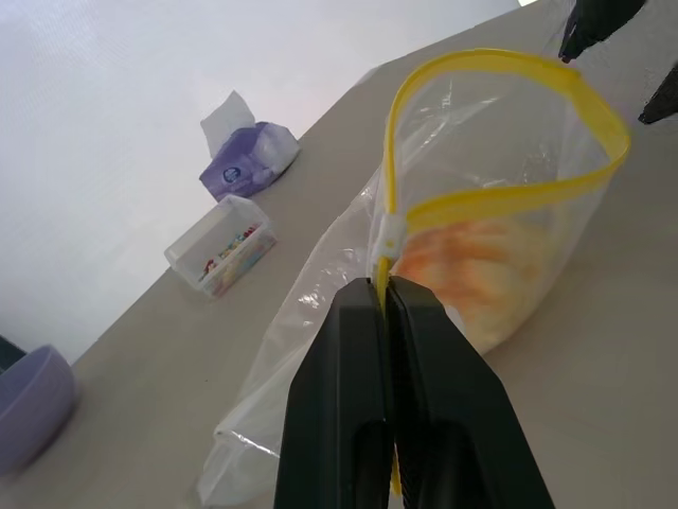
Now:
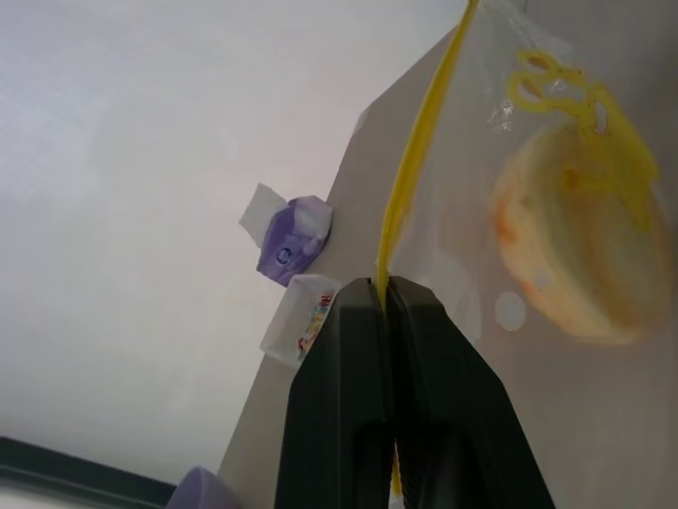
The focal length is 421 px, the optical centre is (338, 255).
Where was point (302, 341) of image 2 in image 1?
[210, 264]
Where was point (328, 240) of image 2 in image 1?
[282, 176]
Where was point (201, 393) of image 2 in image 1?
[97, 282]
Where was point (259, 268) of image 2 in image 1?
[201, 178]
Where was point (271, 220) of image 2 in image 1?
[233, 133]
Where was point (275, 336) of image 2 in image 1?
[185, 248]
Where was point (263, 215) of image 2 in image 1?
[226, 125]
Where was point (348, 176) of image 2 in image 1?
[328, 124]
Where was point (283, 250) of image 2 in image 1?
[232, 169]
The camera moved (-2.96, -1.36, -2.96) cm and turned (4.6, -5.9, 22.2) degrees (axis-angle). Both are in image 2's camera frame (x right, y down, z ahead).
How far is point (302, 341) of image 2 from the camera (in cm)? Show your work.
Same point in image 1: (210, 264)
Lens distortion: small
Corrected for the turn = (210, 264) rotated by (-4.6, 5.9, -22.2) degrees = (273, 335)
Shift in x = 273 - 302 = -29 px
Pixels from centre = 273 - 338 = -65 px
Depth = (focal length * move right - pixels from centre * move ahead) / shift = (421 * (-2.96) - (-65) * (-2.96)) / (-29) = (-1246.16 - 192.4) / (-29) = -1438.56 / (-29) = 49.6 cm
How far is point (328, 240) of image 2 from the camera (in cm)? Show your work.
Same point in image 1: (282, 176)
Lens distortion: small
Corrected for the turn = (282, 176) rotated by (-4.6, 5.9, -22.2) degrees = (306, 229)
Shift in x = 306 - 328 = -22 px
Pixels from centre = 306 - 338 = -32 px
Depth = (focal length * move right - pixels from centre * move ahead) / shift = (421 * (-2.96) - (-32) * (-2.96)) / (-22) = (-1246.16 - 94.72) / (-22) = -1340.88 / (-22) = 60.9 cm
